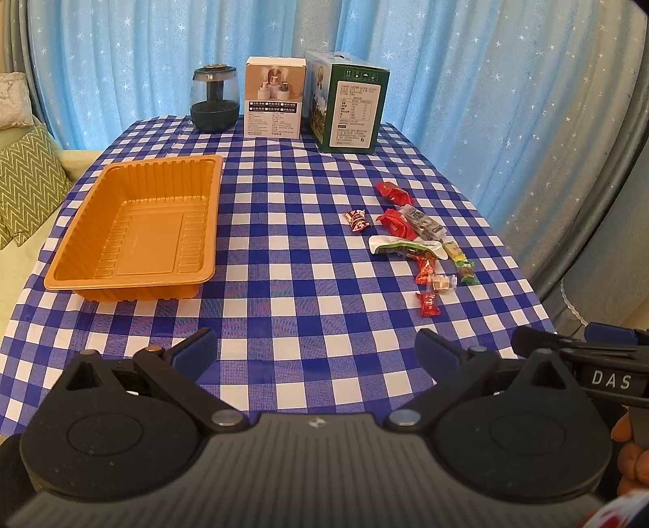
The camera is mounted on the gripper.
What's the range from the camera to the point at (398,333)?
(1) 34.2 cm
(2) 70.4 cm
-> 1
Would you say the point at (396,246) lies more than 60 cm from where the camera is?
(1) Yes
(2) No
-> 2
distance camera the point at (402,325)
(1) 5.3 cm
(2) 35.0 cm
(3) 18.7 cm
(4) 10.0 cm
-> 2
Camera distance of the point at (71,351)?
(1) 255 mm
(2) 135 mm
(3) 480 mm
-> 1
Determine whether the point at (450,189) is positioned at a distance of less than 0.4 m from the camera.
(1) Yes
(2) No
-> 2
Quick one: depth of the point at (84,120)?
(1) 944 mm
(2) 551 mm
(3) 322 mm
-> 1
